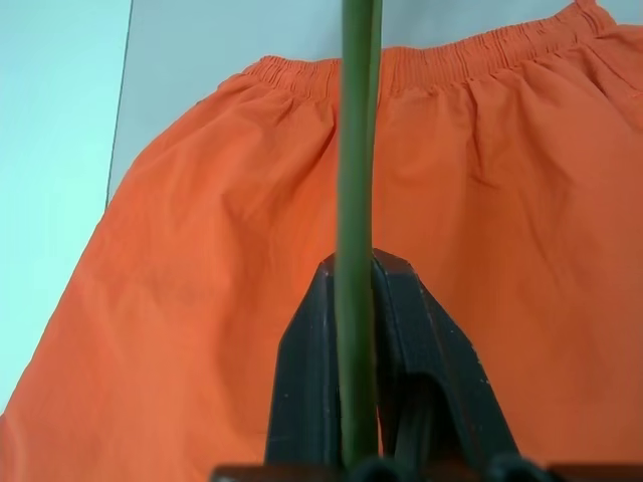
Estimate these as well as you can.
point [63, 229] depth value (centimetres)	34.2
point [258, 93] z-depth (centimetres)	25.6
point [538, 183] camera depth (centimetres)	19.3
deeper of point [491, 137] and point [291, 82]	point [291, 82]
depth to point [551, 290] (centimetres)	17.8
